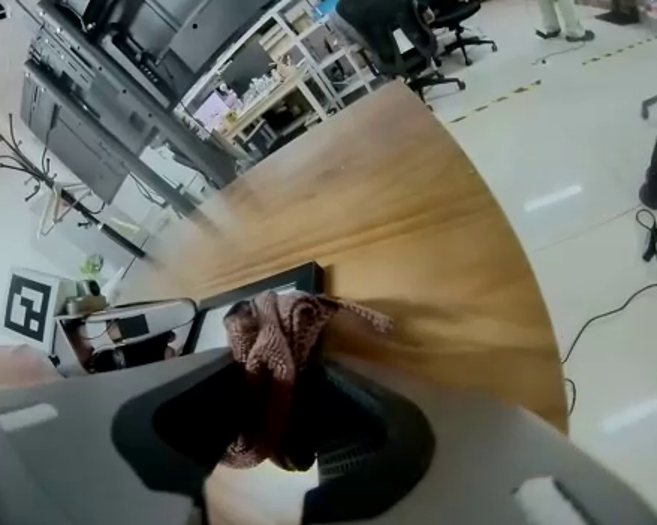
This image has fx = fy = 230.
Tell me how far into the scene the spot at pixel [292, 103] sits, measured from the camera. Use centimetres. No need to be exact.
approximately 271 cm
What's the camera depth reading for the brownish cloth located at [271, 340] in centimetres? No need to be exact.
approximately 9 cm
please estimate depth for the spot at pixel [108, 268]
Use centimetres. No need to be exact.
approximately 89 cm
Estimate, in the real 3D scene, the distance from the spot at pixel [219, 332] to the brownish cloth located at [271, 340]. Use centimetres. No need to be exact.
approximately 14 cm
